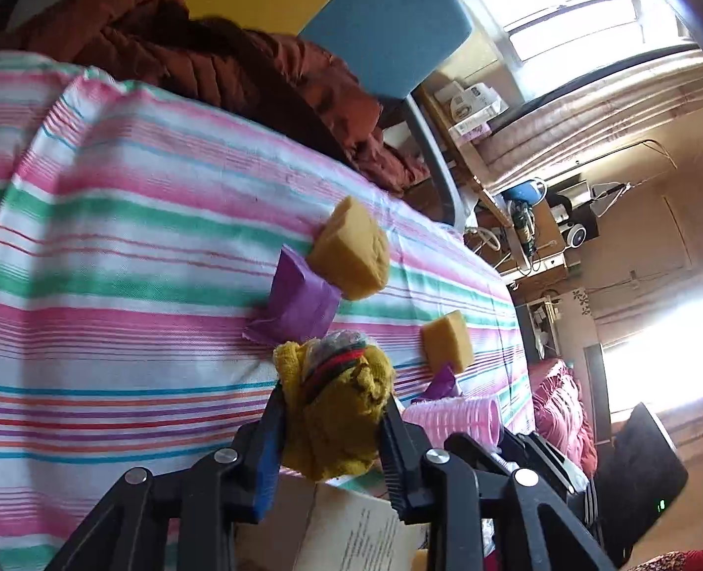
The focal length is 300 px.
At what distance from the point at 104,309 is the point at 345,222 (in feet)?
0.543

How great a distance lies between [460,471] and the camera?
0.068 metres

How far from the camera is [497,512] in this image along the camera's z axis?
0.198 ft

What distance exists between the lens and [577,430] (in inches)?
53.95

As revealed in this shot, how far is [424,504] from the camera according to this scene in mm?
62

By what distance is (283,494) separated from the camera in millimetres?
107

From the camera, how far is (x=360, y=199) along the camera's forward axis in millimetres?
320

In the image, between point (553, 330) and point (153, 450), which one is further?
point (553, 330)

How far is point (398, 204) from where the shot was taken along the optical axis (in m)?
0.389

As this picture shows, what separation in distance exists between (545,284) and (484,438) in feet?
9.824

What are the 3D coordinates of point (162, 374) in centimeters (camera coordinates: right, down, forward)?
(-9.2, 4.2, 12.3)

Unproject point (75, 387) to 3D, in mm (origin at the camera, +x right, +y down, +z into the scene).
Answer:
(-122, 42, 87)

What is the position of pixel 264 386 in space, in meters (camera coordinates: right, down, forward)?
(-0.050, 0.058, 0.164)

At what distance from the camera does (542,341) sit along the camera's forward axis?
92.61 inches

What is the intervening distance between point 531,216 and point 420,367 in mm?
1983

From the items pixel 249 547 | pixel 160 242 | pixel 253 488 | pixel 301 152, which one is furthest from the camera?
pixel 301 152

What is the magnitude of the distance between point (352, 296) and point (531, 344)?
8.678ft

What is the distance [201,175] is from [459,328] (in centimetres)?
28.3

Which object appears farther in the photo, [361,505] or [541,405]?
[541,405]

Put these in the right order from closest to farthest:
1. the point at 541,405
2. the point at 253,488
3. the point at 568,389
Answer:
the point at 253,488 → the point at 541,405 → the point at 568,389

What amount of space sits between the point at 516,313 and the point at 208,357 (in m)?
2.846

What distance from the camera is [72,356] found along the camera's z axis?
9.1cm

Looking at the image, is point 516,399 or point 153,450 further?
point 516,399
